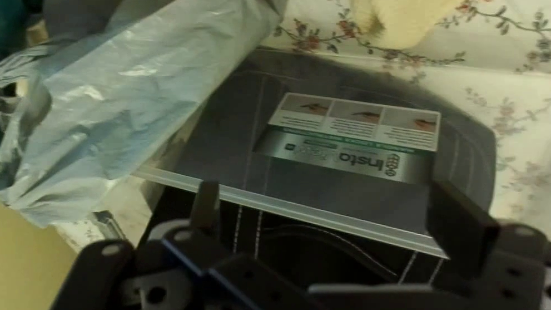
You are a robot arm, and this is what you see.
Of the surface at (431, 229) and the surface at (114, 49), the more remote from the camera is the surface at (114, 49).
From where the picture was taken, the surface at (246, 127) is about 43.2cm away.
By my estimate, the surface at (337, 149) is 37.0cm from the camera.
Out of the surface at (357, 212) and the surface at (307, 156), the one further from the camera is the surface at (307, 156).
The distance from the surface at (246, 127) to the surface at (307, 156) is 9.6cm.
From the viewpoint of this photo, the surface at (499, 139) is 51.5cm away.
